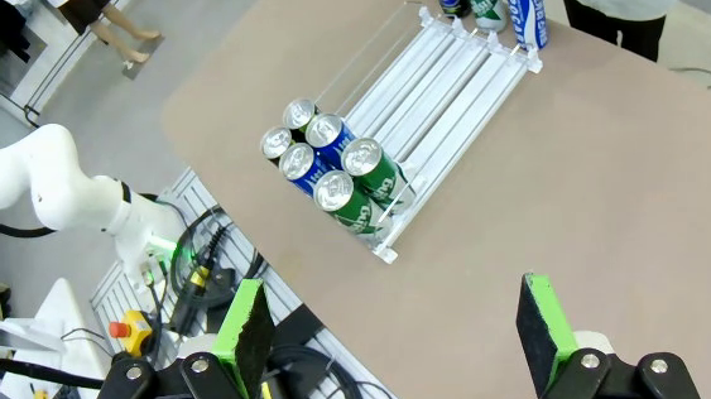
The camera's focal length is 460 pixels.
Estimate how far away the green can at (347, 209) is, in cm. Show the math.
True size ≈ 4.6 cm
Opposite edges: (337, 220), (364, 193)
Size in pixels = √((364 − 337)² + (220 − 193)²) = 38 px
Depth = focal length × true size ÷ size in pixels = 460 × 4.6 ÷ 38 = 55.7 cm
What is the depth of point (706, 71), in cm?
150.0
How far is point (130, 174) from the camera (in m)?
2.32
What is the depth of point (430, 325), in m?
0.56
